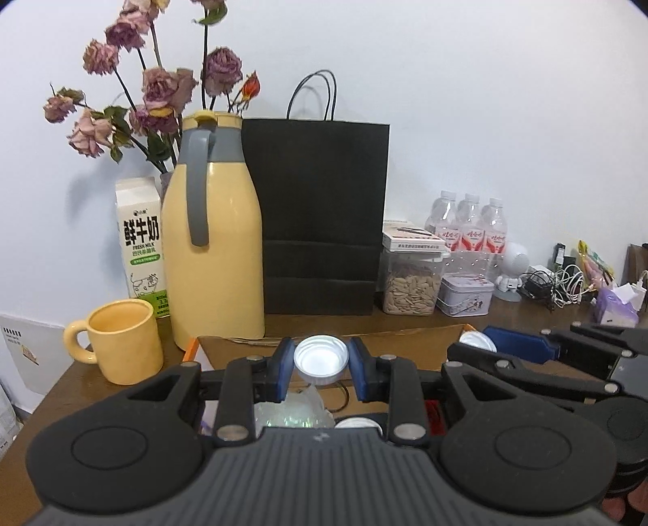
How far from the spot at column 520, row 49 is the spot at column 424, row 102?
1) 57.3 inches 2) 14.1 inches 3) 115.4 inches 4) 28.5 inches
2
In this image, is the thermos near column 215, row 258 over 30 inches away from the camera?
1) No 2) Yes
1
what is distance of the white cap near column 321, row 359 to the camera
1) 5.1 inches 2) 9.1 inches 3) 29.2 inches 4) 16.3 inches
1
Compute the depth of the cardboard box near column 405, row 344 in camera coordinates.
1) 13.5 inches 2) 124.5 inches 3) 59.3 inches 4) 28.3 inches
1
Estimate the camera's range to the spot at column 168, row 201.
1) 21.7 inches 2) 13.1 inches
2
